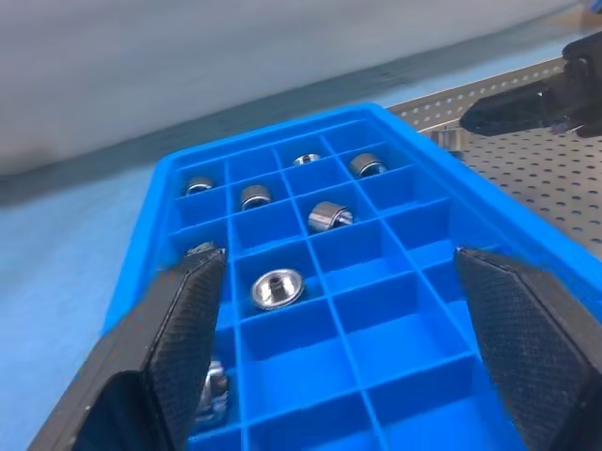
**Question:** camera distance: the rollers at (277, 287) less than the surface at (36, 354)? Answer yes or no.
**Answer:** yes

